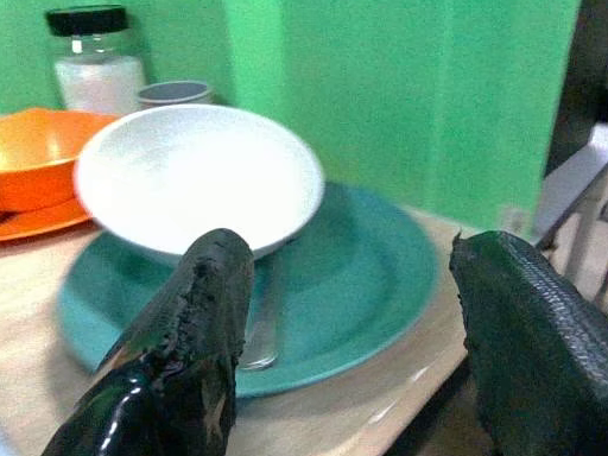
Operator: Identify the one closer to the camera: pixel column 178, row 382 or pixel column 273, row 396.
Robot: pixel column 178, row 382
Operator: Compared with pixel column 177, row 377, is pixel column 44, row 382 closer to the camera?
Robot: no
Operator: Of pixel column 410, row 380 and pixel column 280, row 166, which is a longer way from the camera?
Robot: It's pixel column 280, row 166.
Operator: If I'm looking through this camera, how far away is pixel column 49, row 225, in centimeters?
Robot: 39.1 centimeters from the camera.
Operator: how far is it pixel column 280, row 166 to pixel column 44, row 382
Use centimeters.
Robot: My estimate is 19.7 centimeters.
